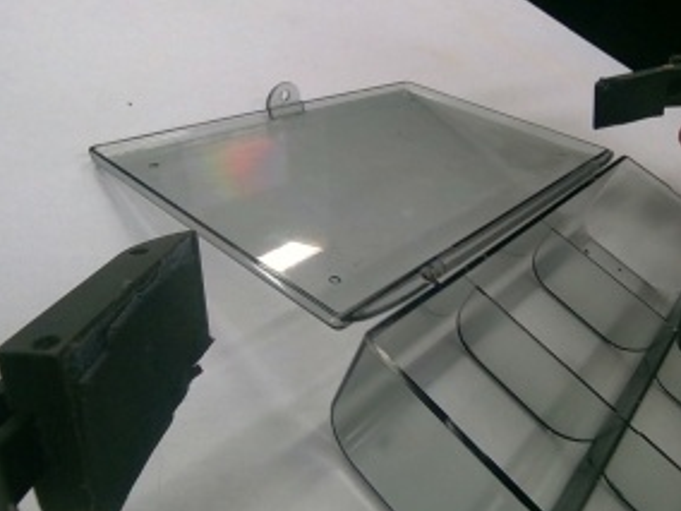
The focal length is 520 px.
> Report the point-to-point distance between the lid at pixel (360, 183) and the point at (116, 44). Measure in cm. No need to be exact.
13
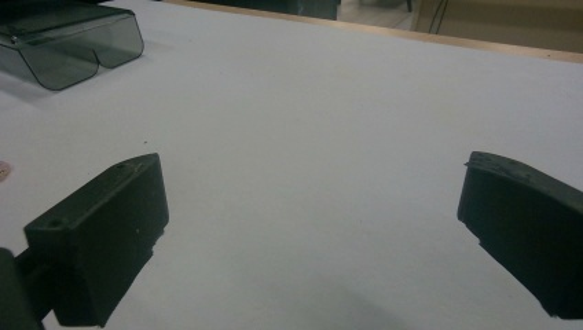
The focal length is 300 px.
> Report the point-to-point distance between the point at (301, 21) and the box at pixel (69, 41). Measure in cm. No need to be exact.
33
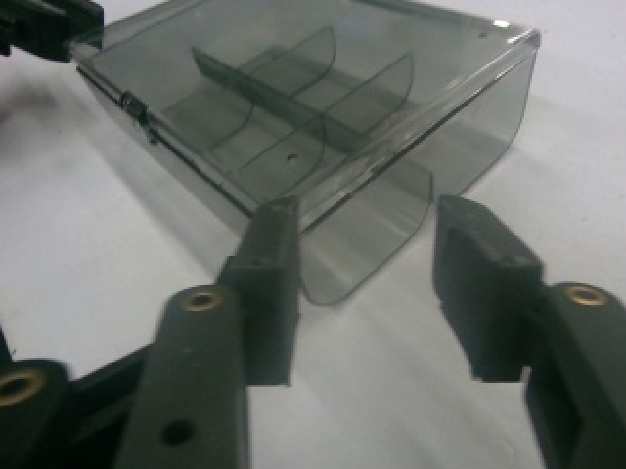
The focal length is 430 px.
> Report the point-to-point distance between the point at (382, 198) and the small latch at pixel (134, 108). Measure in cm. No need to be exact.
11
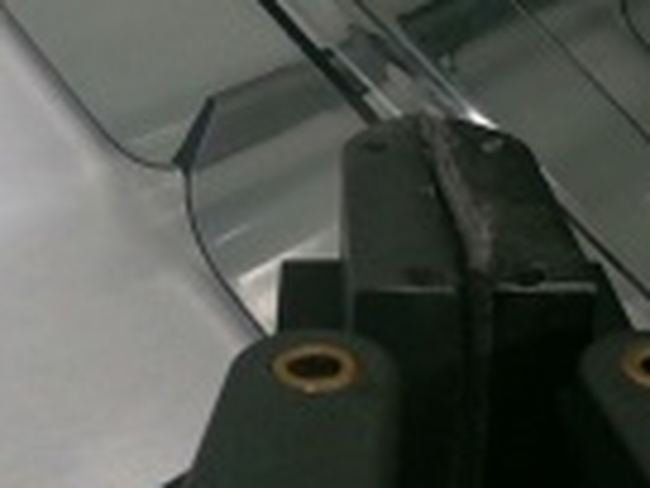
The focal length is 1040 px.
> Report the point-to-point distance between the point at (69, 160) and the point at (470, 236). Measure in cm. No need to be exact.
8
